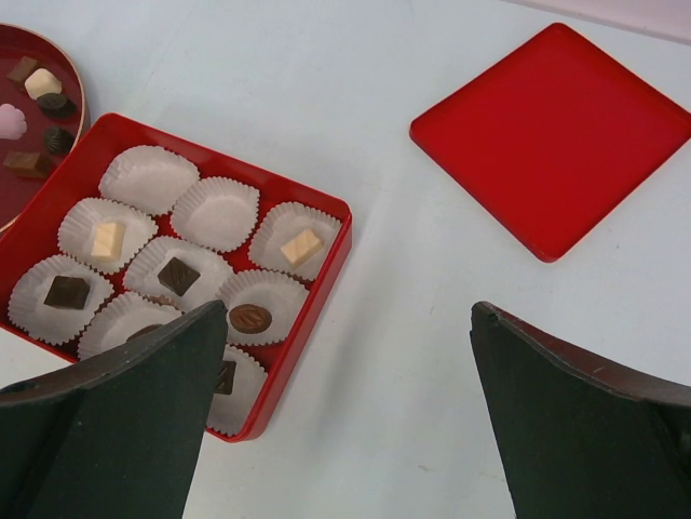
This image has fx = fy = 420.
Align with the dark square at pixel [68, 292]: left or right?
left

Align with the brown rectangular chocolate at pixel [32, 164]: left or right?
left

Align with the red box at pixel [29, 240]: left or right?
left

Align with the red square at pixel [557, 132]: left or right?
right

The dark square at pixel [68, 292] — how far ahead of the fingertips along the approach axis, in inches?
4.9

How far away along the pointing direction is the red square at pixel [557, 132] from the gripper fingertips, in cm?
29.9

